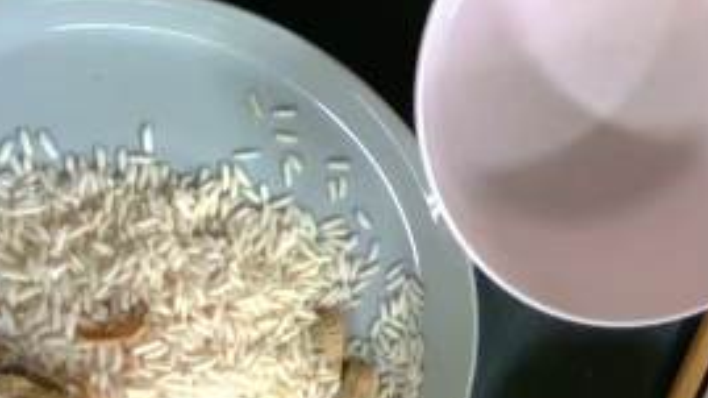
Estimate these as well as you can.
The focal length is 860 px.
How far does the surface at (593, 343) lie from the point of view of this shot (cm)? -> approximately 26.6 centimetres
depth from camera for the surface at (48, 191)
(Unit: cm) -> approximately 22.2 centimetres
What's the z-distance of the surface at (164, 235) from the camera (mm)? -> approximately 224 millimetres
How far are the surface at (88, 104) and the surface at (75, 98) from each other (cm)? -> approximately 0.3 centimetres
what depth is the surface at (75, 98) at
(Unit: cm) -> approximately 22.0 centimetres
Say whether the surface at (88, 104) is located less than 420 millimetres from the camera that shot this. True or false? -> true
